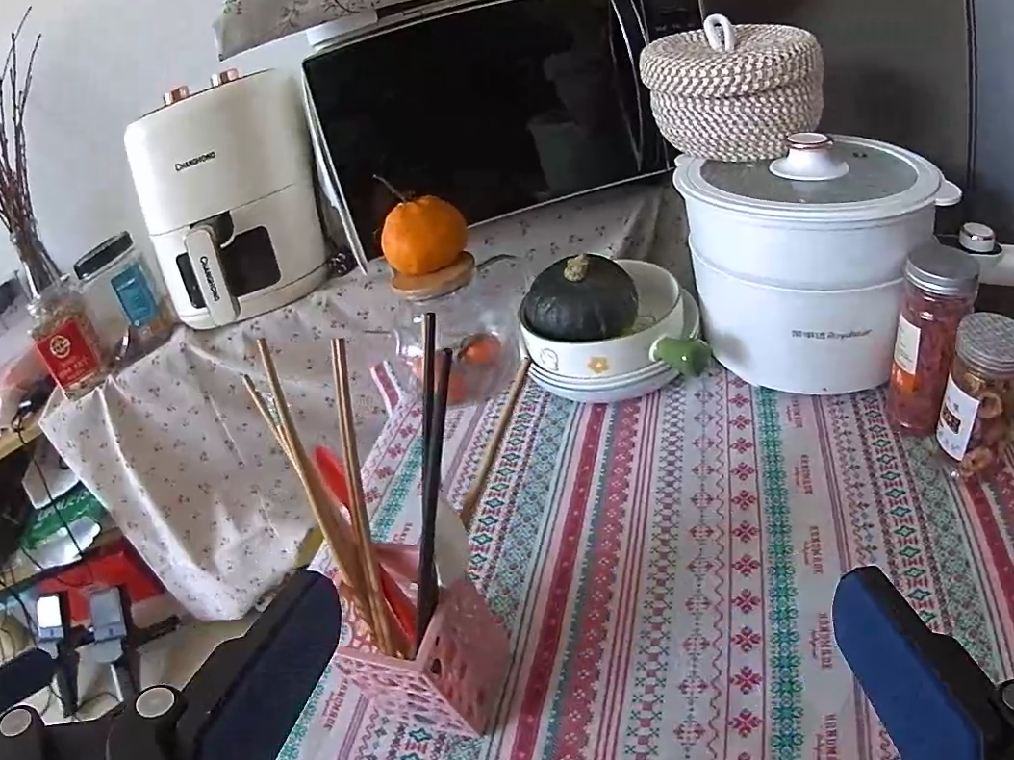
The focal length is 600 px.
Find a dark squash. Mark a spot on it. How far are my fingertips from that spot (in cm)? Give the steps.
Where the fingertips would meet: pixel (594, 567), depth ~ 12.9 cm
Dark squash: pixel (583, 298), depth ~ 49.7 cm
Ahead = object depth - fingertip depth = 49.7 - 12.9 = 36.8 cm
Right of the fingertips ~ -0.7 cm
Down from the fingertips ~ -12.6 cm
Straight-line distance = sqrt(ahead**2 + right**2 + down**2) = sqrt(36.8**2 + (-0.7)**2 + (-12.6)**2) = 38.9 cm
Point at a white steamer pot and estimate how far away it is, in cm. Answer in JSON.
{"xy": [802, 241], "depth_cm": 38.6}
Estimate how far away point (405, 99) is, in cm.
52.4
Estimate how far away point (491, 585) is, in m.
0.397
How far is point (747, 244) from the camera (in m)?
0.413
